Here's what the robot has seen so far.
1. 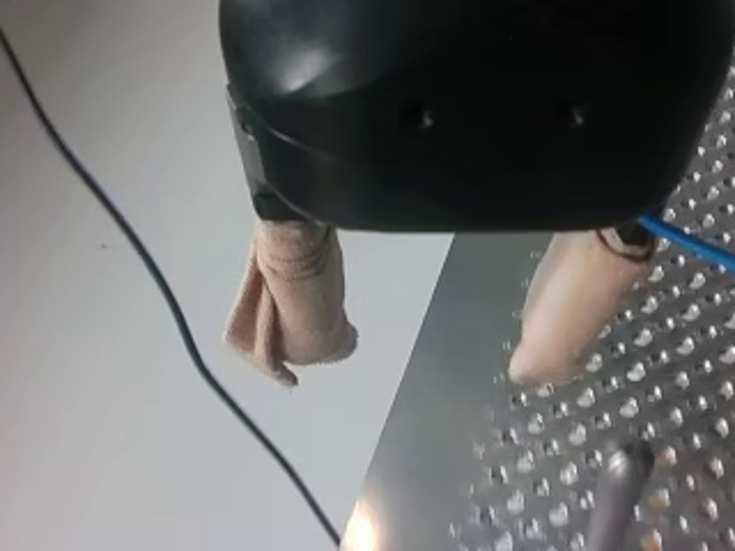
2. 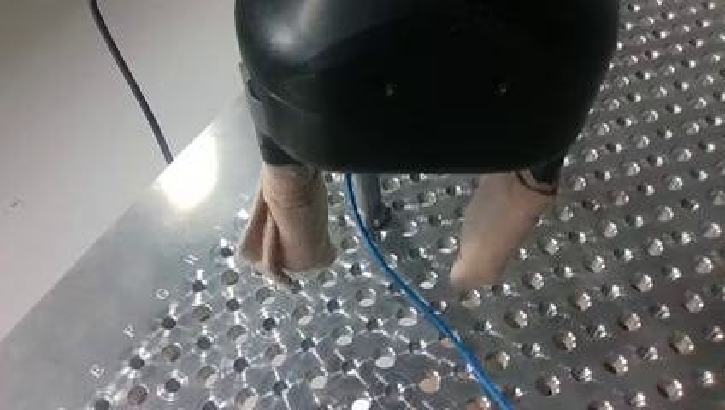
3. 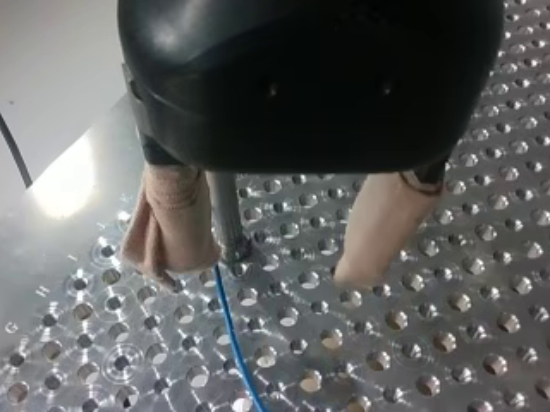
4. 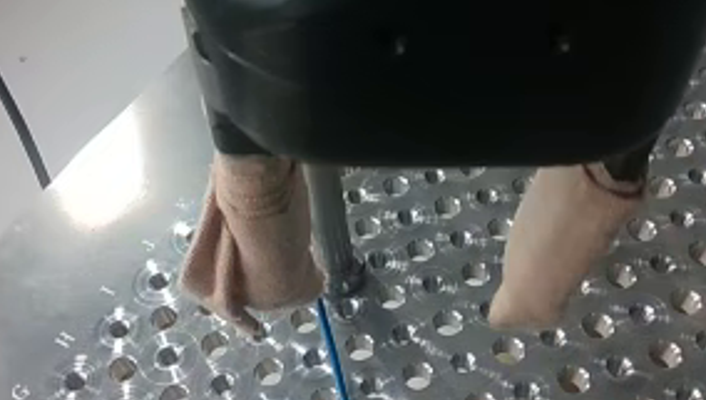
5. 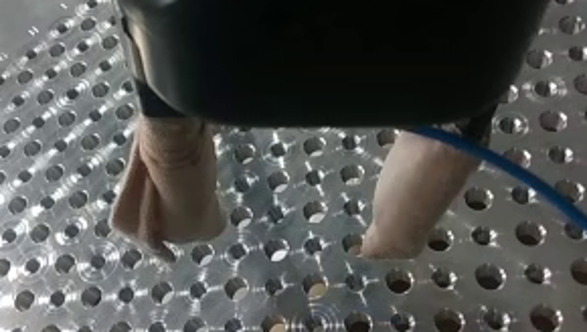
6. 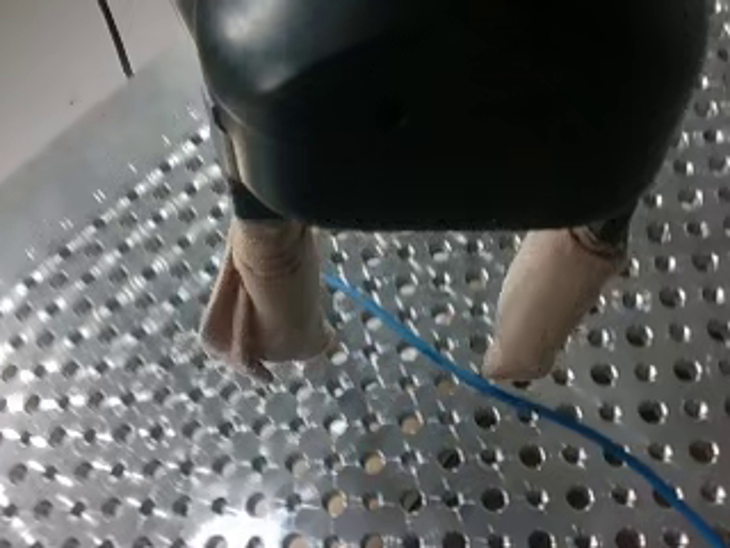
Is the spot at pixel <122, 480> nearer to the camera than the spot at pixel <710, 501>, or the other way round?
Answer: Going with the spot at pixel <710, 501>.
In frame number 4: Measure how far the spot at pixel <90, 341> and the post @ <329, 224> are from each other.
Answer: Somewhere around 8.6 centimeters.
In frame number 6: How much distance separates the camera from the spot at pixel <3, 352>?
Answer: Approximately 30.0 centimeters.
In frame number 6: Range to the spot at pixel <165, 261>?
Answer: I'd say 30.6 centimeters.
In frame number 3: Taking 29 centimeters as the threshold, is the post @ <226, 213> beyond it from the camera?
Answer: No.
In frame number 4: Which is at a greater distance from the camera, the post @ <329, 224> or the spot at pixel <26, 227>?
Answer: The more distant is the spot at pixel <26, 227>.
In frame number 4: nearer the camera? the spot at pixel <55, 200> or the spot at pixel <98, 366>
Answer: The spot at pixel <98, 366>, it seems.
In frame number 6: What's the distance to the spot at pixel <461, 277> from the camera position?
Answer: Roughly 27.6 centimeters from the viewpoint.
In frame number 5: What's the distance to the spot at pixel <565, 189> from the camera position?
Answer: I'd say 20.9 centimeters.
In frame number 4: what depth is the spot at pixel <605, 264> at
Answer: Around 23.8 centimeters.
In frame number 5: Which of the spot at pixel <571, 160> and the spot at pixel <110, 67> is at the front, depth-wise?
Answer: the spot at pixel <571, 160>
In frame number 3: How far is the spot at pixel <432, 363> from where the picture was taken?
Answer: That's 20.8 centimeters.
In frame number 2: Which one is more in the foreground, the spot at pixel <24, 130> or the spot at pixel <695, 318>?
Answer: The spot at pixel <695, 318> is closer to the camera.
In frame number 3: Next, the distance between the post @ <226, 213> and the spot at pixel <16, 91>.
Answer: My estimate is 115.7 centimeters.
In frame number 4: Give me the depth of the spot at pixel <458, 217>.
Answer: Maybe 25.4 centimeters.
